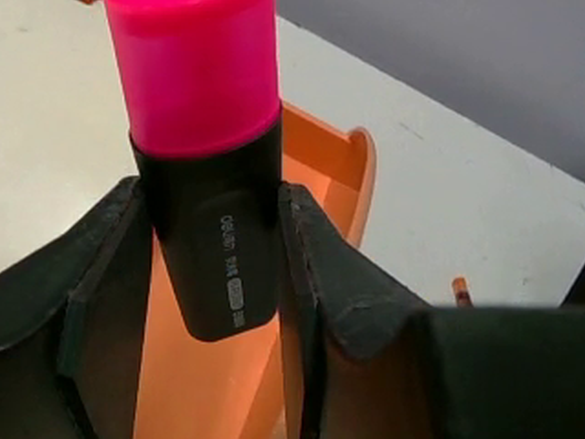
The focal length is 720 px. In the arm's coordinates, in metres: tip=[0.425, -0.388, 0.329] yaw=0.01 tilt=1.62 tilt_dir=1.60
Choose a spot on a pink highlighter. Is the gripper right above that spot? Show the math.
Pink highlighter: at (191, 4)
Spot straight below the gripper: (214, 197)
Offset right in the image ≈ -0.018 m
Offset up in the image ≈ 0.000 m
Image right, in the arm's axes = (cos(yaw), sin(yaw)) = (cos(0.01), sin(0.01)) = (1.000, 0.010)
Image up, in the arm's axes = (-sin(yaw), cos(yaw)) = (-0.010, 1.000)
Move = offset right × image right + offset up × image up = -0.018 × (1.000, 0.010) + 0.000 × (-0.010, 1.000) = (-0.018, 0.000) m
Goal = tip + move = (0.425, -0.388) + (-0.018, 0.000) = (0.407, -0.388) m
Length of the move = √((-0.018)² + 0.000²) = 0.018 m
Lined up (within 0.02 m)? 0.018 < 0.02, so yes
